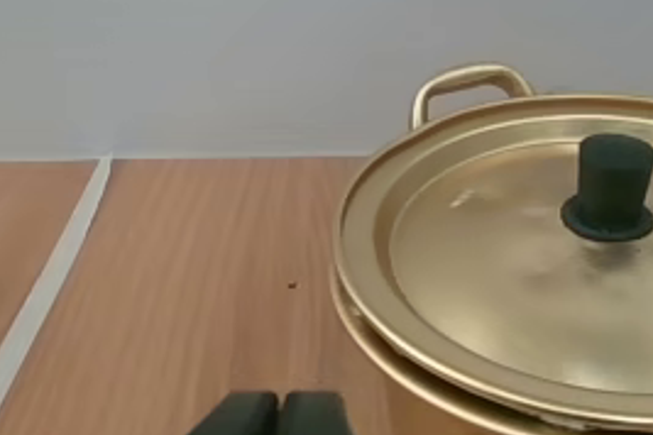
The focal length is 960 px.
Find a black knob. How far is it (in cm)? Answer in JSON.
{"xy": [612, 189], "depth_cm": 27.2}
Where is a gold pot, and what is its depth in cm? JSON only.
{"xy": [627, 419], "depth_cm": 22.1}
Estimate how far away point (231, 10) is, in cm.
46.6
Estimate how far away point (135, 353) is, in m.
0.36
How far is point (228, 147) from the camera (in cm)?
50.3
